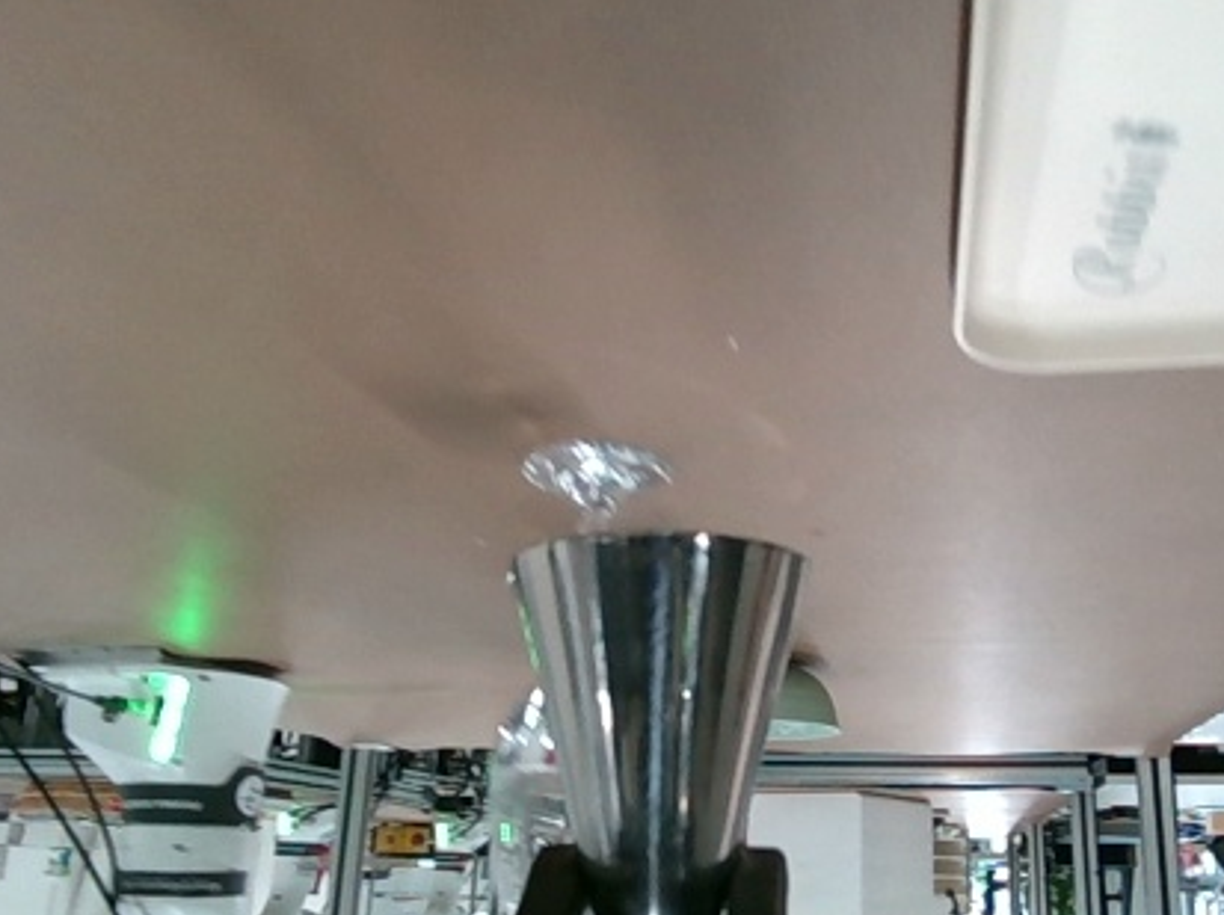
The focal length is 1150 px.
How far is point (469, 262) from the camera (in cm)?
35.5
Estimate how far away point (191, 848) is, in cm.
102.1
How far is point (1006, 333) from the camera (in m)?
0.379
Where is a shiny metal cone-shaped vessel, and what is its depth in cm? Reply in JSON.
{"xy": [656, 632], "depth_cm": 14.6}
